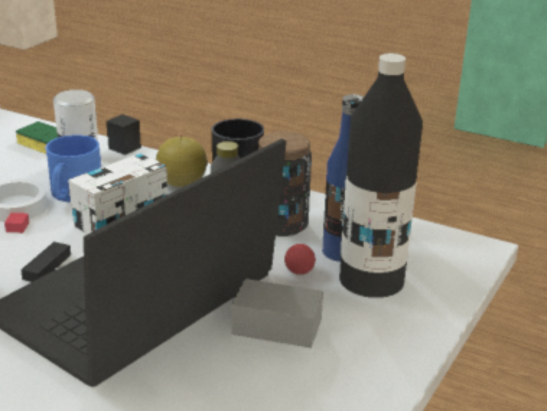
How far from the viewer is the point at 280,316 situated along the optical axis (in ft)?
3.426

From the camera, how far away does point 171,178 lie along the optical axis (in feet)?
4.559

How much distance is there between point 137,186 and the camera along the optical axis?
1.284m

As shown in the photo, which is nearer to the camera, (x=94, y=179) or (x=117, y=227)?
(x=117, y=227)

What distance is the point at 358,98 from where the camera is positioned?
1.149 metres

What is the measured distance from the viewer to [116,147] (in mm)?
1535

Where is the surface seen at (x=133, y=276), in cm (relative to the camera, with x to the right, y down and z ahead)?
(-15.3, 7.7, 95.3)

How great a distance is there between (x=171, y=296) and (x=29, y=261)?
10.42 inches

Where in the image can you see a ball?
(299, 258)

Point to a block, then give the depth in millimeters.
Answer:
(123, 134), 1510 millimeters

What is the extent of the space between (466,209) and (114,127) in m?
1.480

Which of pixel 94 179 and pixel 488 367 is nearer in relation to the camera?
pixel 94 179

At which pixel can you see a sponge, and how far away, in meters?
(36, 136), 1.528 meters

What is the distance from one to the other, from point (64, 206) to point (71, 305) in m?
0.292

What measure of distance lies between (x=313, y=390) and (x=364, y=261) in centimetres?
21.1

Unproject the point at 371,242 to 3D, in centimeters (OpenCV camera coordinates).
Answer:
(12.4, 4.8, 111.6)

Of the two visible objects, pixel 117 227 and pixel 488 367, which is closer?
pixel 117 227

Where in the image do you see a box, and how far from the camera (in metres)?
(277, 313), 1.043 metres

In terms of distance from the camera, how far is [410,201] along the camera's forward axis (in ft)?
3.630

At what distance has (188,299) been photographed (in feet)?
3.474

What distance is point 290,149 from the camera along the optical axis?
123.0 centimetres
